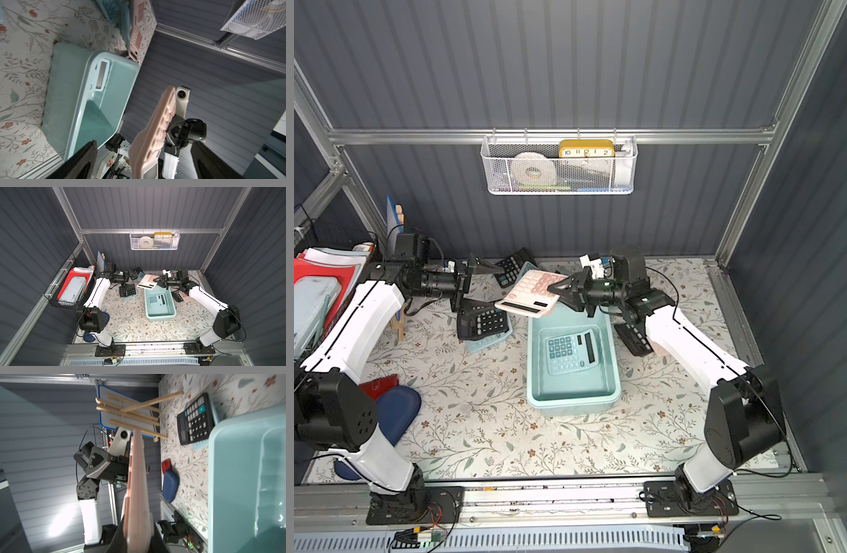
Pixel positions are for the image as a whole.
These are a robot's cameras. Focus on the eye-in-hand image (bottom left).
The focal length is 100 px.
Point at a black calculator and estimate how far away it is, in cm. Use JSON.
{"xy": [194, 420], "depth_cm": 32.2}
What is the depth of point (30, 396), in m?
0.526
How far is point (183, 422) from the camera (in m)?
0.381
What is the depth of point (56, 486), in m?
0.625
